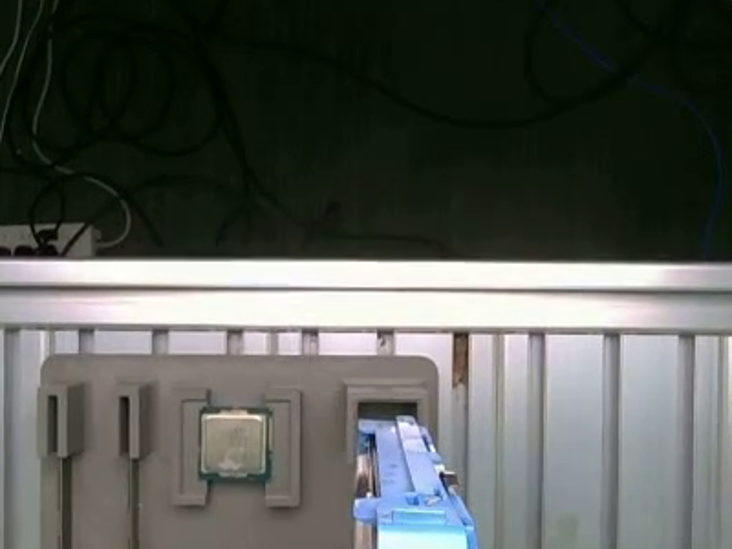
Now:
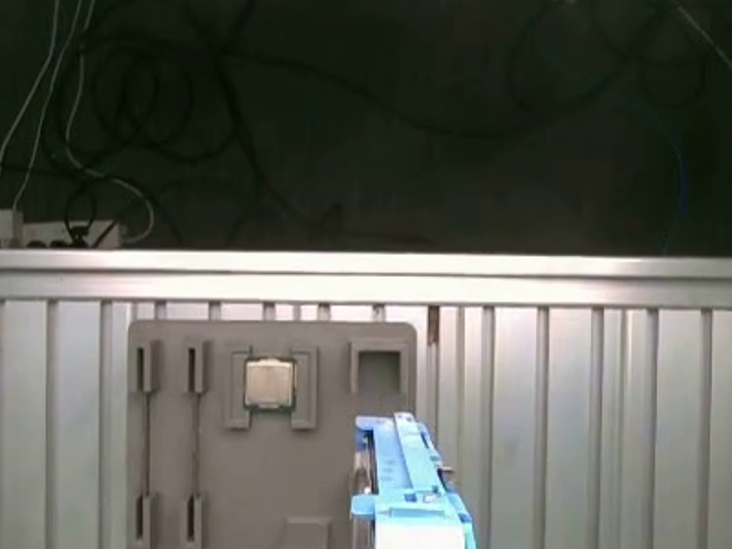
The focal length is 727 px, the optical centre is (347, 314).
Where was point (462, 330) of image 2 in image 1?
[500, 366]
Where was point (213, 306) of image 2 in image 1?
[158, 335]
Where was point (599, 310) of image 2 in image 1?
[688, 337]
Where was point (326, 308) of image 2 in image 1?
[313, 336]
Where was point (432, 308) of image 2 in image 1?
[459, 336]
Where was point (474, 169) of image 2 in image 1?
[488, 162]
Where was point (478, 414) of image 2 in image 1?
[523, 482]
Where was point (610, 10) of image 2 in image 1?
out of view
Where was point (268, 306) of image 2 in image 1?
[233, 334]
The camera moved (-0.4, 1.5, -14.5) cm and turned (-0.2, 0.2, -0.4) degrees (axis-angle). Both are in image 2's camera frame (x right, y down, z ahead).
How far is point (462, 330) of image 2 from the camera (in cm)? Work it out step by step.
Same point in image 1: (500, 366)
Lens distortion: small
Corrected for the turn = (500, 366) rotated by (0.2, -0.2, 0.4) degrees = (497, 364)
Disparity in x = 497 − 462 = 35 px
Pixels from centre = 497 − 347 = 150 px
Depth = (focal length × move right − pixels from centre × move ahead) ÷ disparity = (727 × (-0.4) − 150 × (-14.5)) ÷ 35 = (-290.8 − (-2175)) ÷ 35 = 1884.2 ÷ 35 = 53.8 cm
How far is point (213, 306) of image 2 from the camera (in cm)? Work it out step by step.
Same point in image 1: (158, 335)
Lens distortion: small
Corrected for the turn = (158, 335) rotated by (0.2, -0.2, 0.4) degrees = (155, 331)
Disparity in x = 155 − 213 = -58 px
Pixels from centre = 155 − 347 = -192 px
Depth = (focal length × move right − pixels from centre × move ahead) ÷ disparity = (727 × (-0.4) − (-192) × (-14.5)) ÷ (-58) = (-290.8 − 2784) ÷ (-58) = -3074.8 ÷ (-58) = 53.0 cm
